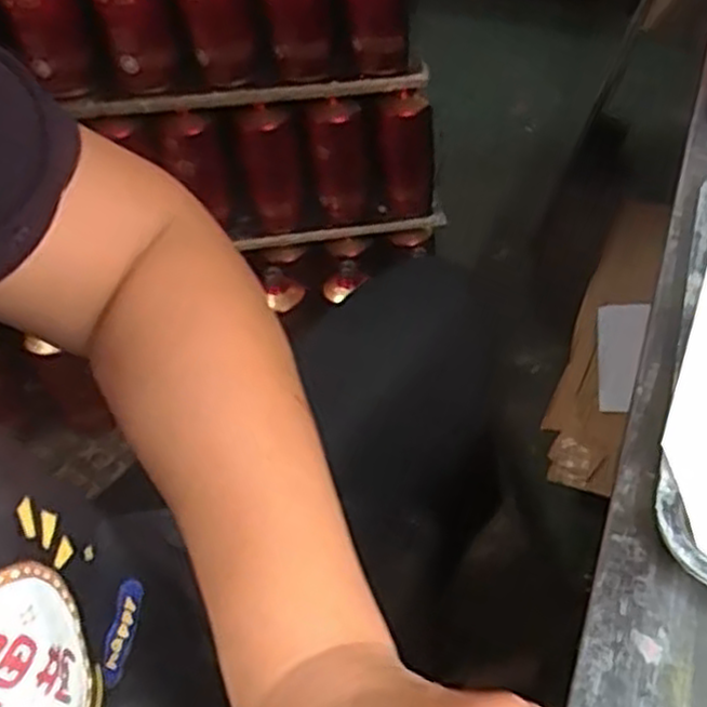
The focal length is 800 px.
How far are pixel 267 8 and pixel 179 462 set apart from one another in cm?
87.7

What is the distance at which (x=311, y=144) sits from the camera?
1.181 meters

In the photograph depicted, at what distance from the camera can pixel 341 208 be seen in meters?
1.255

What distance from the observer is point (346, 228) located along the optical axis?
1.252 meters

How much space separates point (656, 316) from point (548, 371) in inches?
37.83

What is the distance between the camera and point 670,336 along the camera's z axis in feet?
1.399

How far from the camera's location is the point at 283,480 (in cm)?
29.5

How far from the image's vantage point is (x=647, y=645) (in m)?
0.303

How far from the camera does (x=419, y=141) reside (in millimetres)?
1193

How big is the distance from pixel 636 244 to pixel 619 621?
129.3 cm

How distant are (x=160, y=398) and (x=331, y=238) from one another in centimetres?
97.0

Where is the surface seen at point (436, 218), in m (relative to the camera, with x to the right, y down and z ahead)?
(0.136, -0.210, 1.246)

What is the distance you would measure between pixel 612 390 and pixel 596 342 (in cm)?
14.3

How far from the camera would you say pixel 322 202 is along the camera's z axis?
1250 mm

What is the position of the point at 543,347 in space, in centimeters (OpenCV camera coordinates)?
(35.8, -1.2, 145.3)

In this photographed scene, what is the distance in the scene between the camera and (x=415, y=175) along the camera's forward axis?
1224 millimetres

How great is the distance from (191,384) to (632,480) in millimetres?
203

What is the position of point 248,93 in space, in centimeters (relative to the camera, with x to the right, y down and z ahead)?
(-13.0, -34.8, 112.1)
